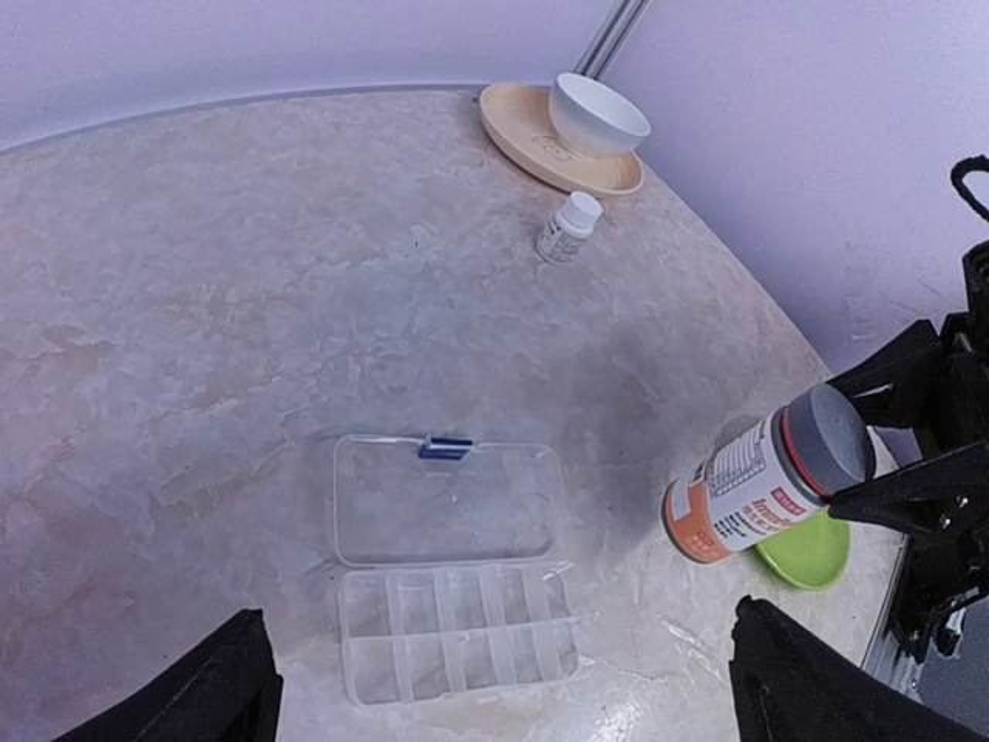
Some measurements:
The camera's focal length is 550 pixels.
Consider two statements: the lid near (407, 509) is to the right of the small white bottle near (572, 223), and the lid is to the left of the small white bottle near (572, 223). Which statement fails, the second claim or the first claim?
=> the first claim
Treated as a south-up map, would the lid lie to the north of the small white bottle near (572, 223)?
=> yes
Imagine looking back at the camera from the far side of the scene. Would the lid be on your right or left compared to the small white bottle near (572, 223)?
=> right
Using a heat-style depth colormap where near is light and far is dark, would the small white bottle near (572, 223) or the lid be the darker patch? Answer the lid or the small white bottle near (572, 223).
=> the small white bottle
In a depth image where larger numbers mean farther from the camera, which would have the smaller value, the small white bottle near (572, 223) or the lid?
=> the lid
